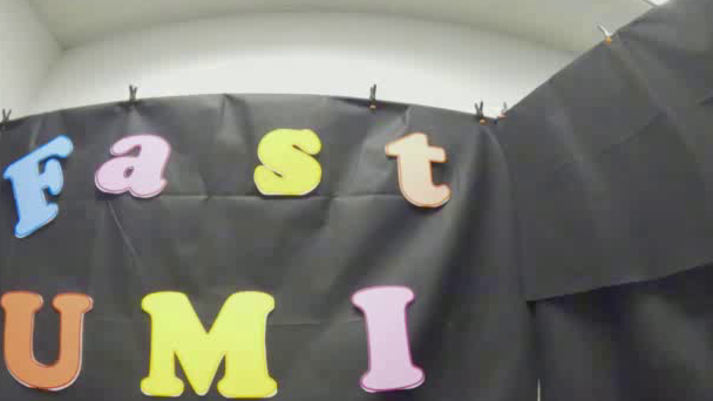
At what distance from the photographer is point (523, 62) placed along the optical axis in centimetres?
229.1

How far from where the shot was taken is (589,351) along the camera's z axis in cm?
71.4

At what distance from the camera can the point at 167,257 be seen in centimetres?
88.1

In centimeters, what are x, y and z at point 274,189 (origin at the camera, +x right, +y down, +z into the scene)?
(-22.1, -3.9, 101.7)

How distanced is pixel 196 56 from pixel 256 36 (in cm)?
34.9

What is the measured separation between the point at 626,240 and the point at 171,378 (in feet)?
3.810

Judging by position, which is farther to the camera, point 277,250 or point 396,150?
point 396,150

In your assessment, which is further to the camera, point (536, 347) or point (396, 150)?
point (396, 150)

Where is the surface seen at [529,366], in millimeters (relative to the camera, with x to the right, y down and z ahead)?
(491, 483, 857)

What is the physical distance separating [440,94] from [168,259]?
1134 mm

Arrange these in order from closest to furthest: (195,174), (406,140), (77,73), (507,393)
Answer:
(507,393) → (195,174) → (406,140) → (77,73)

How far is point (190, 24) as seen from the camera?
6.158 ft

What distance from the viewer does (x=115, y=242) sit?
0.863 m

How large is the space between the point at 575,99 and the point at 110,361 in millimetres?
1526

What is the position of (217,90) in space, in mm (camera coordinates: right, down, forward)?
(-456, -453, 1185)

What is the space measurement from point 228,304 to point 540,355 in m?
0.859

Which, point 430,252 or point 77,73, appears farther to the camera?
point 77,73

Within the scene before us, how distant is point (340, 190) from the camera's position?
3.500 ft

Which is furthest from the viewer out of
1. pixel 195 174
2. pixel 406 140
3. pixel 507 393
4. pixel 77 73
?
pixel 77 73

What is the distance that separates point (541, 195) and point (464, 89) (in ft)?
3.629

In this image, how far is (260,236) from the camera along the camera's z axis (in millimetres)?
954

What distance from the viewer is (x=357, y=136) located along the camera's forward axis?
1169 mm

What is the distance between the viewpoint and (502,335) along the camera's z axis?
2.956 feet
